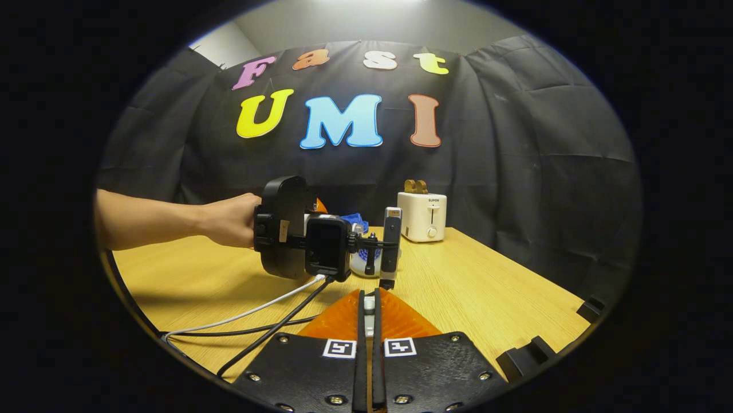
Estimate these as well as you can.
Relative to the camera, point (x=233, y=139) sits at a depth of 664 mm.
In the comparison between point (x=311, y=110) and point (x=228, y=211), the closer to the camera is point (x=228, y=211).
Given point (x=506, y=263) and point (x=492, y=253), the farther one from the lens is point (x=492, y=253).
Of point (x=497, y=152) and point (x=305, y=318), the more remote from the camera is point (x=497, y=152).
A string stretched from point (x=497, y=152) to point (x=492, y=253) would measure 543 mm.
